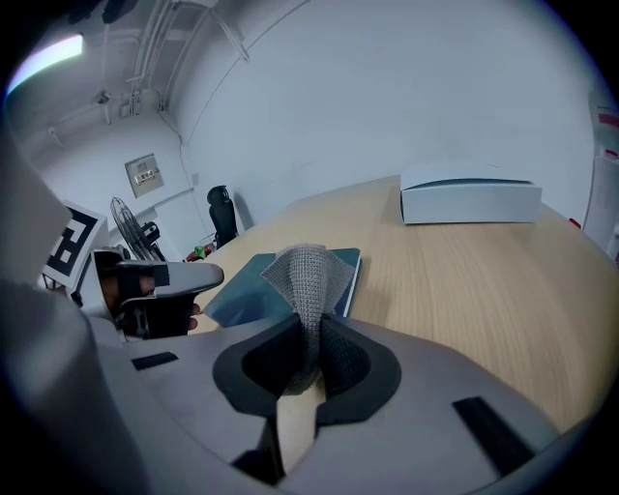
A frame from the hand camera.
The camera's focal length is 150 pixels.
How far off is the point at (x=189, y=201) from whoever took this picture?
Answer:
It's about 69.5 in away.
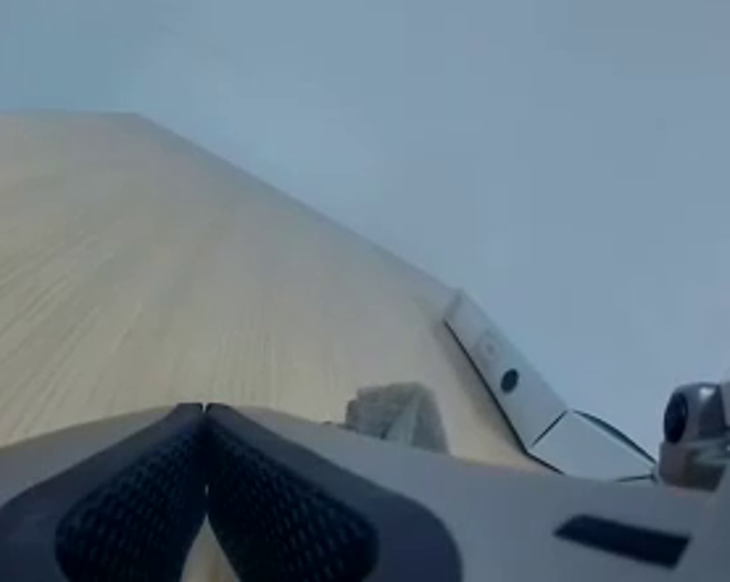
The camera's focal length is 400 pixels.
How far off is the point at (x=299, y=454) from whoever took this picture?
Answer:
It's about 3.5 in away.
